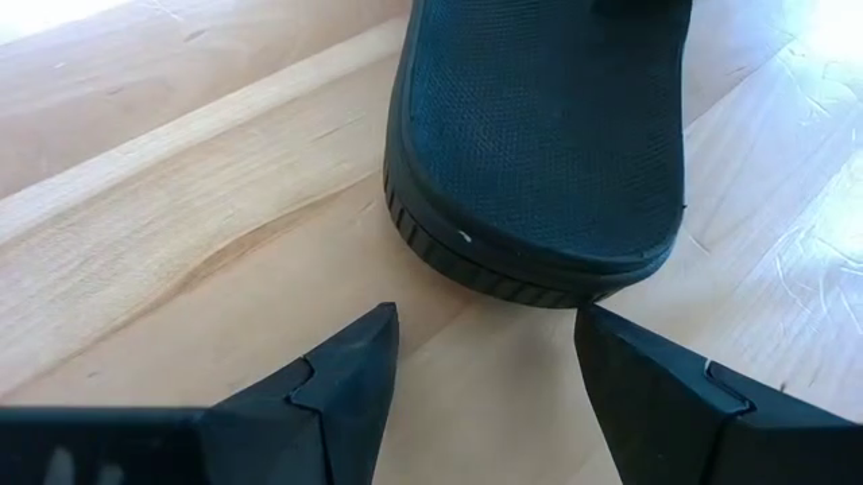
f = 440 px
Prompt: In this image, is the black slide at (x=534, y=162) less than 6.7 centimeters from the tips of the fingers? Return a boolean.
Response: True

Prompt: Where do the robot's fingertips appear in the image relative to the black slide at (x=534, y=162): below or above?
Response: Below

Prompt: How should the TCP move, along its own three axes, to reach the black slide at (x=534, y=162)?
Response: 1.4 centimeters right; 3.9 centimeters up; 1.0 centimeters forward

